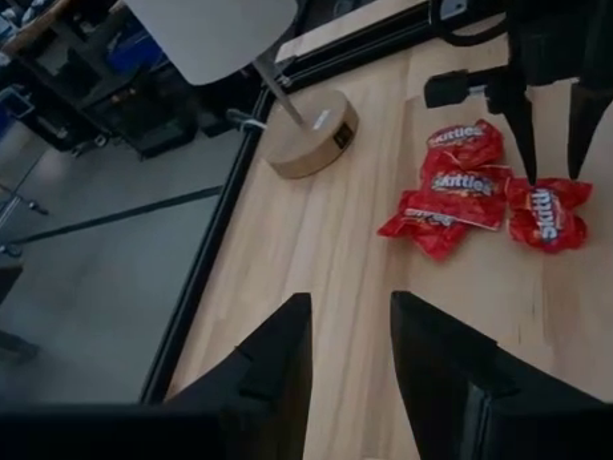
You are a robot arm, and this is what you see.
Question: Checking: how far is point (144, 39) from my camera right now? Reply in plain English.
Answer: Its depth is about 2.89 m.

Question: How long would a straight line from point (486, 250) to point (144, 39) be? Reply in plain English.
Answer: Roughly 3.10 m in a straight line.

Question: Compute the depth of point (17, 178) in camera coordinates. Reply in plain English.
Answer: 4.24 m.

Question: Which one is farther, camera-wise: point (194, 241) or point (120, 39)? Reply in plain English.
Answer: point (120, 39)

Question: point (436, 138) vs point (486, 250), which is further away
Reply in plain English.
Answer: Point (436, 138) sits farther back.

